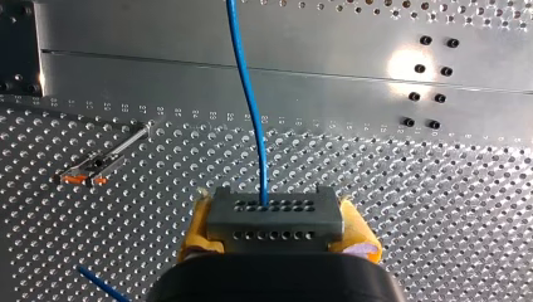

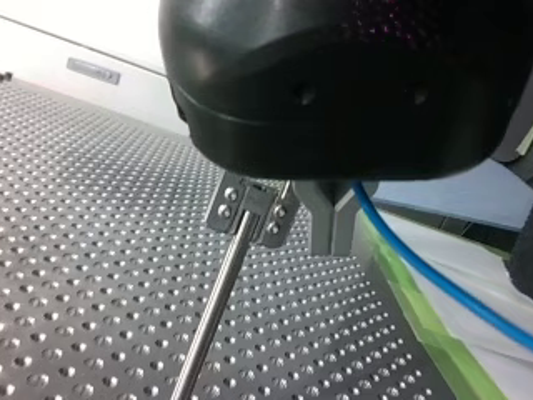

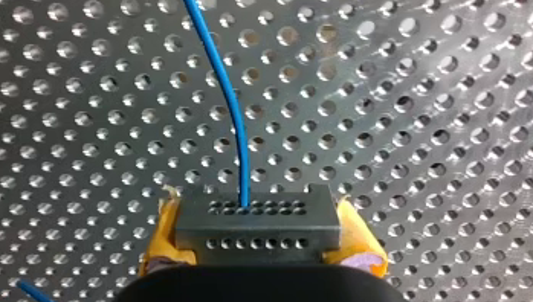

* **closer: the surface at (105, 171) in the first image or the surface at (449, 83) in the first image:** surface at (105, 171) in the first image
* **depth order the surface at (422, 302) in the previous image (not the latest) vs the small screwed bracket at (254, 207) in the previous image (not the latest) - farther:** surface at (422, 302) in the previous image (not the latest)
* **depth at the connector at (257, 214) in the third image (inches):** 4.8
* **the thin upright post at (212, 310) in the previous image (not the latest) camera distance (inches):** 7.9
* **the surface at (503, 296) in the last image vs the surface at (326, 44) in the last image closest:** surface at (326, 44) in the last image
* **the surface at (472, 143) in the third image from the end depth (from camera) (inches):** 17.7
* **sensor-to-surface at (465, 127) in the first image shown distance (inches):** 17.4
